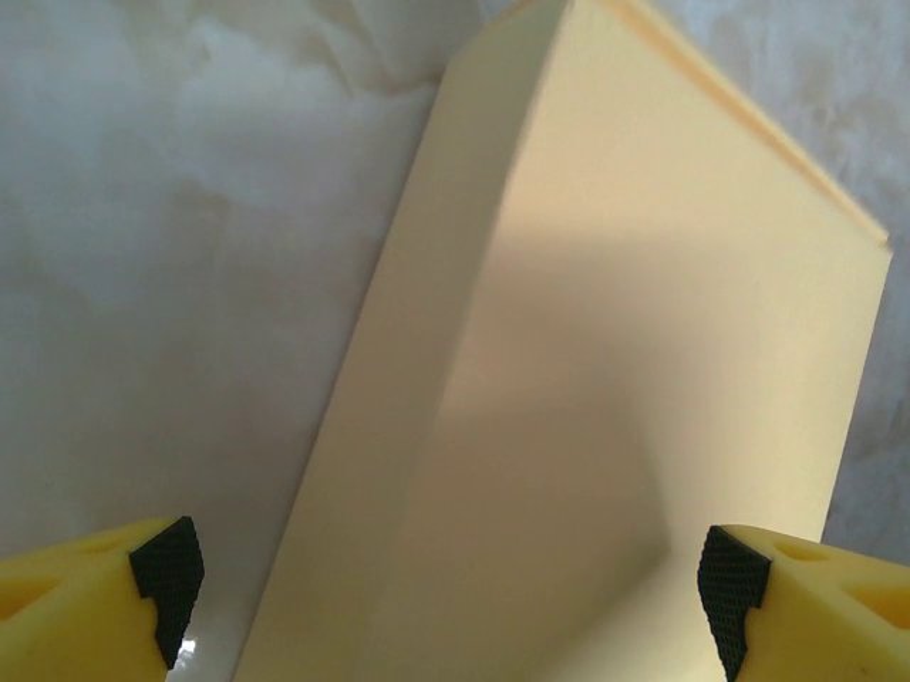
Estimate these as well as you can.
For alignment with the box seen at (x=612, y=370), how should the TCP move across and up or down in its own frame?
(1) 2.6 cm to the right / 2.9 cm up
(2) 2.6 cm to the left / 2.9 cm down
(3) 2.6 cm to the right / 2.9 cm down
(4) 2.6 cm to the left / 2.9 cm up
(1)
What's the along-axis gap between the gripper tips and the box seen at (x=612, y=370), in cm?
1.0 cm
